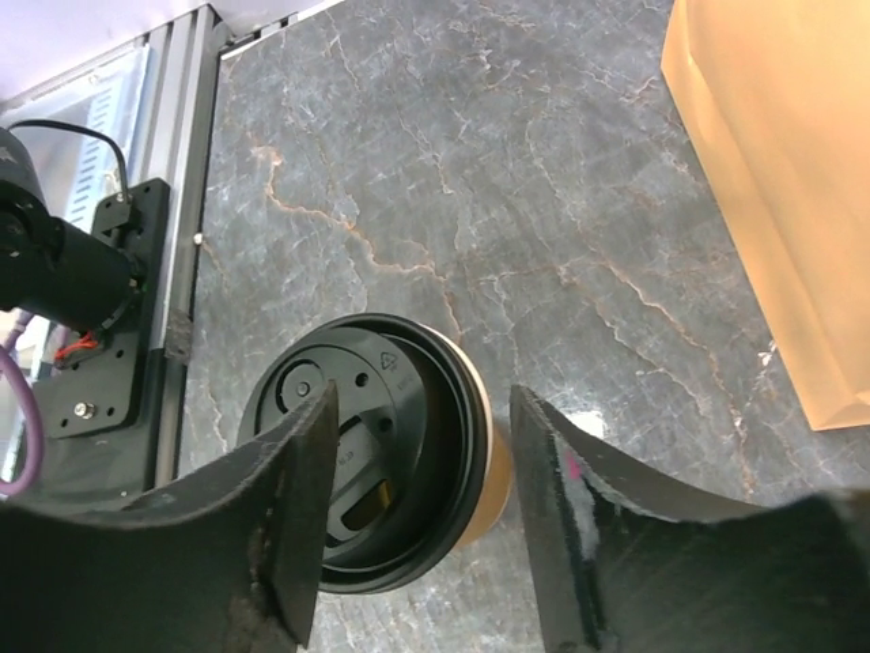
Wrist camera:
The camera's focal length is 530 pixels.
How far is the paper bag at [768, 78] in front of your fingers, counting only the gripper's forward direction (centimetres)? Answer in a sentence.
Along the gripper's pointing direction, the paper bag lies ahead of the fingertips by 7.5 centimetres.

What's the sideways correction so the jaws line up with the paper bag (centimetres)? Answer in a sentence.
Measured sideways from the fingers, the position of the paper bag is 10.2 centimetres right.

